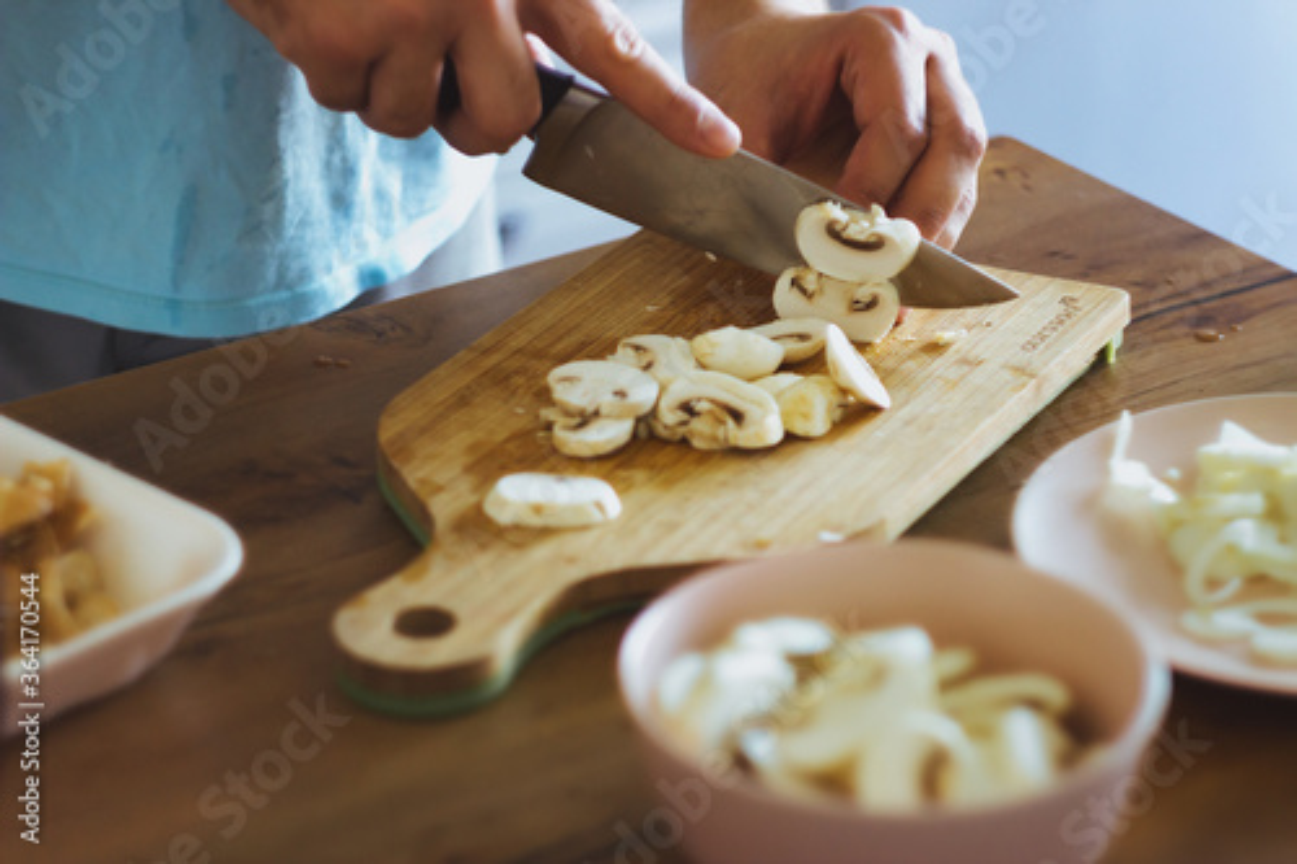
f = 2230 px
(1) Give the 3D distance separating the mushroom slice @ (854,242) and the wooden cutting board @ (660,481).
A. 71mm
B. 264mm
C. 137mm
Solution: C.
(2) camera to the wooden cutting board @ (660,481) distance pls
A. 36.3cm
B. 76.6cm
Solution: B.
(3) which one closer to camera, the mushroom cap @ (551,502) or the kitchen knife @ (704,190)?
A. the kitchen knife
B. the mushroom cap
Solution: B.
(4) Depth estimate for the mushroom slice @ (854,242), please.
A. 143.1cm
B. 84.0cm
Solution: B.
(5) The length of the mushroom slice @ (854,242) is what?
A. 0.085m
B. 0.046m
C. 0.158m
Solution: B.
